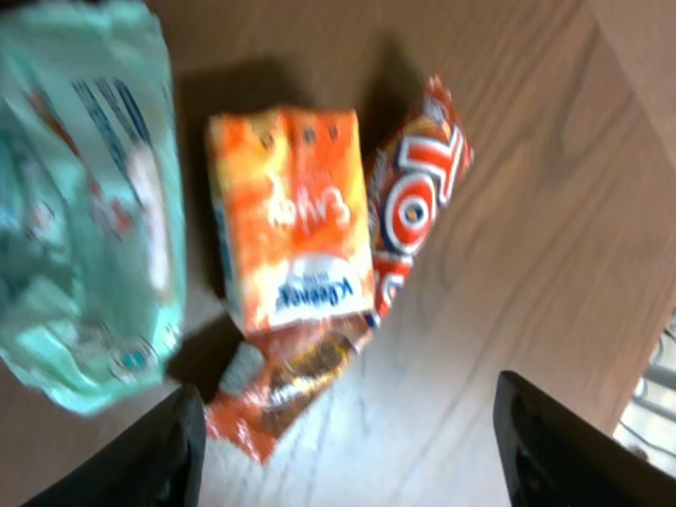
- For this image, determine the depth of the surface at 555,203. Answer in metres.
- Somewhere near 0.287 m.
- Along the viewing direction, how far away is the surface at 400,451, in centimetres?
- It's roughly 25.7 cm from the lens.
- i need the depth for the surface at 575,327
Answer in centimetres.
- It's roughly 32.7 cm from the lens.
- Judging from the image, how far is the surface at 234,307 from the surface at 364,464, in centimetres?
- Close to 13.2 cm.
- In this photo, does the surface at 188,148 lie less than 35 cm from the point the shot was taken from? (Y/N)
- Y.
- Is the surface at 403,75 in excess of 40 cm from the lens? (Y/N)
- N.
